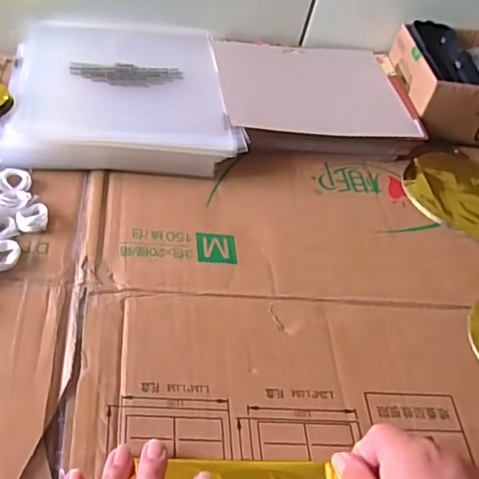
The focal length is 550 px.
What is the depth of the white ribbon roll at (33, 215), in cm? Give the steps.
Edge pixels: (15, 218), (48, 218)
True span ≈ 2.8 cm
Span in pixels = 48 − 15 = 33 px
Depth = focal length × true span / span in pixels = 550 × 2.8 / 33 = 46.7 cm
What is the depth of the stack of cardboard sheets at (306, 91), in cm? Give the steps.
Edge pixels: (222, 95), (413, 109)
True span ≈ 21.1 cm
Span in pixels = √((413 − 222)² + (109 − 95)²) = 192 px
Depth = focal length × true span / span in pixels = 550 × 21.1 / 192 = 60.4 cm
